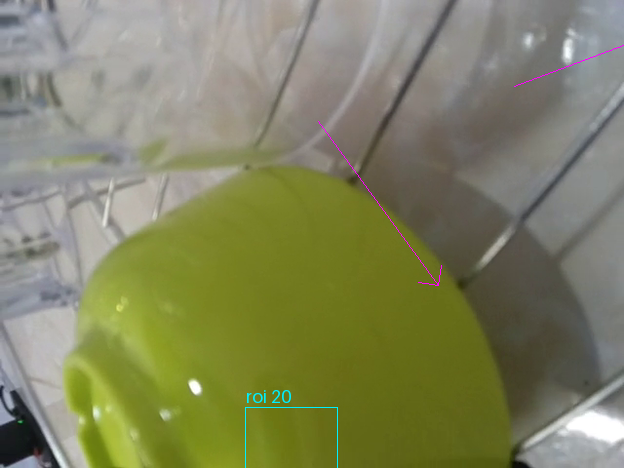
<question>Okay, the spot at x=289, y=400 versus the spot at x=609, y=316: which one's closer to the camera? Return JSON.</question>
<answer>{"value": "spot at x=289, y=400"}</answer>
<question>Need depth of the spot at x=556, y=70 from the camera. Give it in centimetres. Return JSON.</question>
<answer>{"value_cm": 9.0}</answer>
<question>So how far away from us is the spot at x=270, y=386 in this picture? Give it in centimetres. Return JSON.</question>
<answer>{"value_cm": 7.4}</answer>
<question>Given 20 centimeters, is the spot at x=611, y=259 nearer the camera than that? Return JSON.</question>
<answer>{"value": true}</answer>
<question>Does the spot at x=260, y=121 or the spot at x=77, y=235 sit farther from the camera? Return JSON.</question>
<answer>{"value": "spot at x=77, y=235"}</answer>
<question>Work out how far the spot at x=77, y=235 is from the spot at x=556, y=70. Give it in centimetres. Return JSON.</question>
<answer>{"value_cm": 29.1}</answer>
